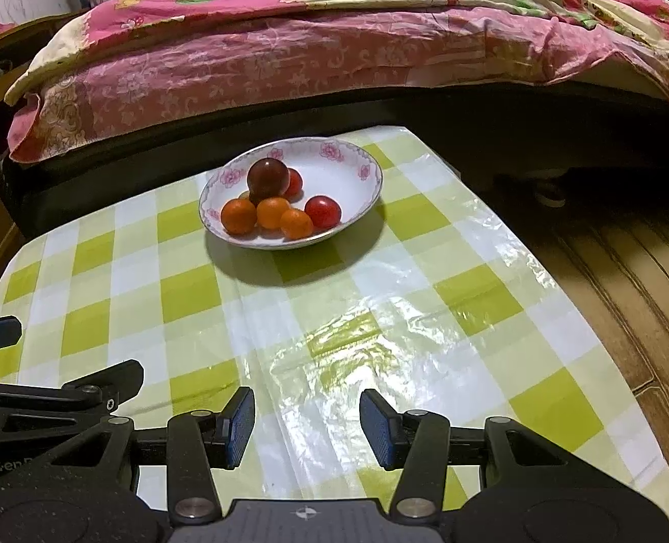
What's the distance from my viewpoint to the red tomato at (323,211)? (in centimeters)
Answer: 33.4 centimeters
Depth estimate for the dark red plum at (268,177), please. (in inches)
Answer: 13.5 inches
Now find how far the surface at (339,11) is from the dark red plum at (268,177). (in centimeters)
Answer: 27.2 centimeters
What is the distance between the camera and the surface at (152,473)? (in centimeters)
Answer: 20.5 centimeters
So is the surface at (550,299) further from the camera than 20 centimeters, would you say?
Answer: yes
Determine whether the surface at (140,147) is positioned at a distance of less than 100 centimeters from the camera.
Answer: yes
